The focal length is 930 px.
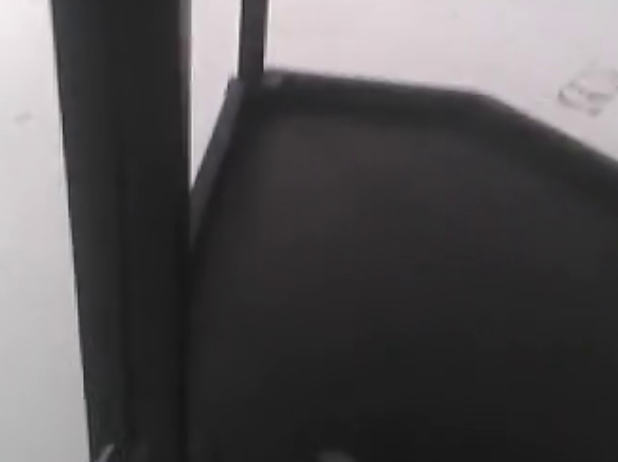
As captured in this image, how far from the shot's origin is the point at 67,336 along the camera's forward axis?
29.0 centimetres

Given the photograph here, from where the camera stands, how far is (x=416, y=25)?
50.8 cm

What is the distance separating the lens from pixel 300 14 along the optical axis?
51.8cm

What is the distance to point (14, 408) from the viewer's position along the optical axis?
0.26 meters

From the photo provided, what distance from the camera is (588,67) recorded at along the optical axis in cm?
46.6

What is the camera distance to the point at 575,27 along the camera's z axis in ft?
1.66

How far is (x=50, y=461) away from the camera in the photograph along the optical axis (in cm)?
24.9

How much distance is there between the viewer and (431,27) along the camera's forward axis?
506 mm

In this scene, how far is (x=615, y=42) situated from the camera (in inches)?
19.26
